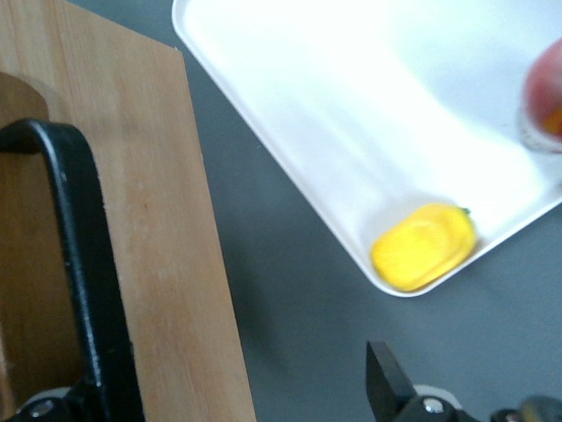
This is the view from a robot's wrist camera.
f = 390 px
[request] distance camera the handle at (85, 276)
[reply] Approx. 109 mm.
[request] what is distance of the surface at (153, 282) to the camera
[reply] Approx. 165 mm.
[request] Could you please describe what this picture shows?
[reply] A wooden surface with a black handle sits on the left, beside a white tray on a grey surface that holds a yellow object, with a reddish round object at the right edge and dark gripper parts at the bottom.
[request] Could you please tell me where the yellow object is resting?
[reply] In the corner of the white tray
